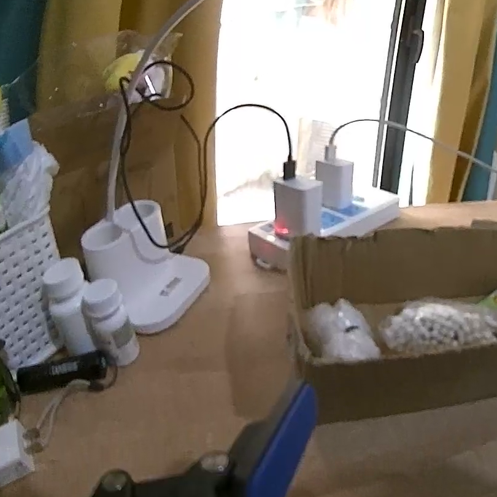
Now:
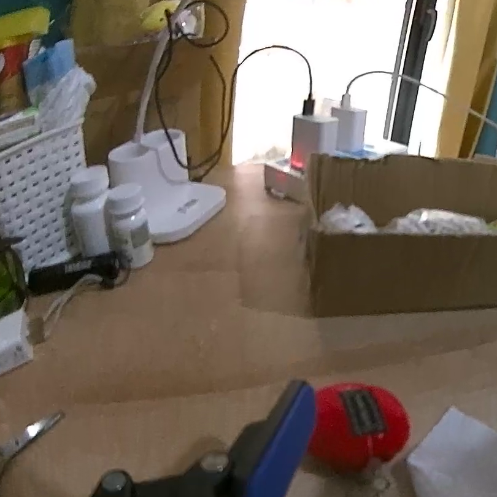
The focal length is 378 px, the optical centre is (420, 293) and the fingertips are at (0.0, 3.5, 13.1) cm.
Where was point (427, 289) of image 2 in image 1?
[427, 394]
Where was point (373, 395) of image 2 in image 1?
out of view
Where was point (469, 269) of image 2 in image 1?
[470, 371]
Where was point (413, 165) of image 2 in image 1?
[406, 239]
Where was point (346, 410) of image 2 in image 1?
out of view
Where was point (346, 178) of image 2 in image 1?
[334, 258]
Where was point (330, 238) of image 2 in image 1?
[319, 367]
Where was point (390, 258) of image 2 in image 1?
[386, 373]
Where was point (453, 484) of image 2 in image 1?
out of view
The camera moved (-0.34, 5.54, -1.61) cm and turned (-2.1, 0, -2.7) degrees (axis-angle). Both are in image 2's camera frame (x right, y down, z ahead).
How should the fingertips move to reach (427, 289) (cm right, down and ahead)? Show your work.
Same point in image 1: (427, 394)
Lens distortion: small
Corrected for the turn = (427, 394) rotated by (2.1, 0, 2.7) degrees = (423, 380)
Disparity in y = 380 - 289 = 91 px
Pixels from centre = 380 - 293 = 87 px
Depth = (focal length × move down - pixels from centre × move ahead) / disparity = (378 × 5.54 - 87 × (-1.61)) / 91 = (2094.12 - (-140.07)) / 91 = 2234.19 / 91 = 24.6 cm
Right of the camera = (x - centre x) × depth / focal length = (427 - 420) × 24.6 / 378 = 0.5 cm
Down from the camera = (y - centre y) × depth / focal length = (289 - 293) × 24.6 / 378 = -0.3 cm
From the fingertips = (right, down, depth) - fingertips = (0.5, -0.3, 24.6) - (0.0, 3.5, 13.1) = (0.5, -3.8, 11.5) cm
If I closed now, would that point be between the fingertips? no
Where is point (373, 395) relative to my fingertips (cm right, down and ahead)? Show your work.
Same point in image 1: out of view, so can't triangulate
Depth ≈ 16.8 cm
Right of the camera ≈ -2.2 cm
Down from the camera ≈ 4.7 cm
From the fingertips = (right, down, depth) - fingertips = (-2.2, 4.7, 16.8) - (0.0, 3.5, 13.1) = (-2.2, 1.2, 3.7) cm
If I closed now, would that point be between the fingertips? no
